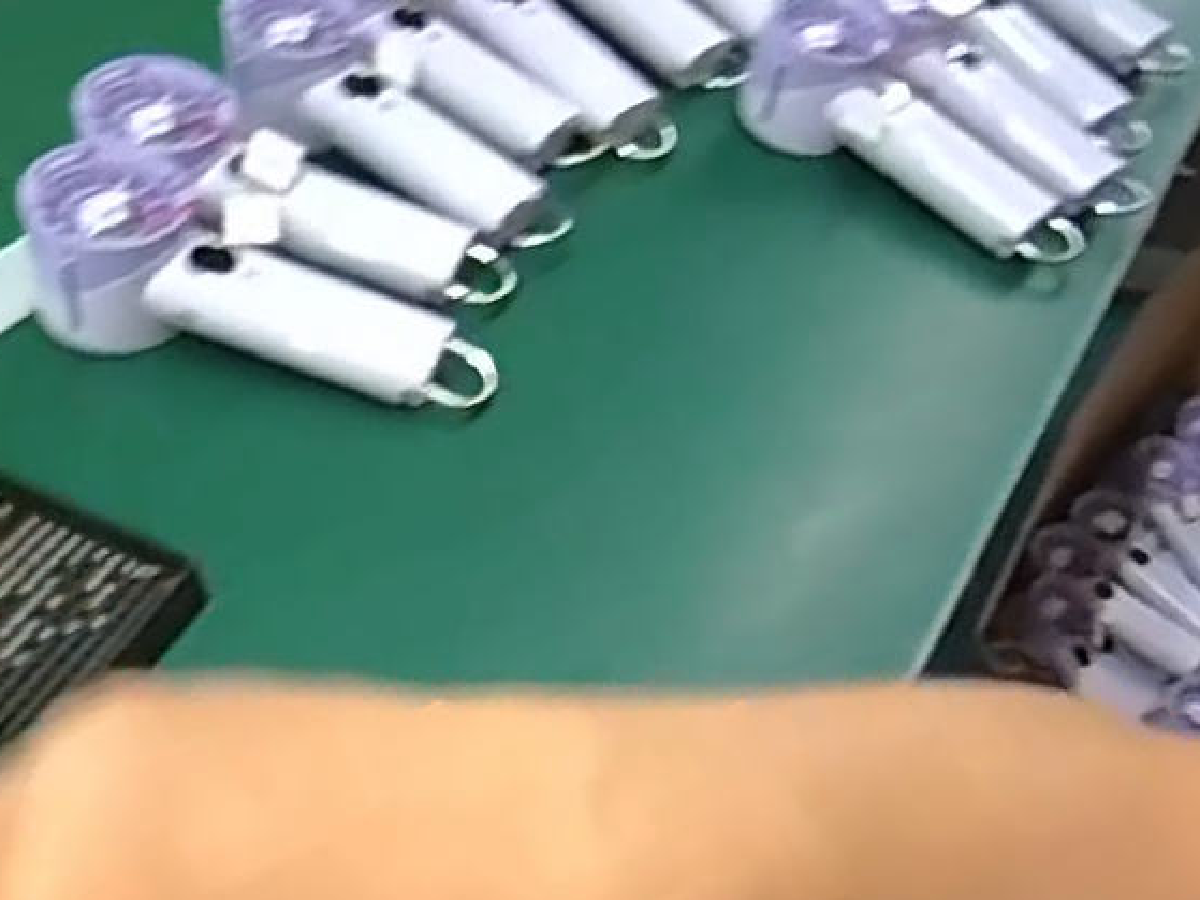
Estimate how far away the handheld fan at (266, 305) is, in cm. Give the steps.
Endpoints: (32, 280), (494, 360)
True size ≈ 19.7 cm
Apparent size = √((494 − 32)² + (360 − 280)²) = 469 px
Focal length ≈ 1290 px
Distance = focal length × true size ÷ apparent size = 1290 × 19.7 ÷ 469 = 54.2 cm
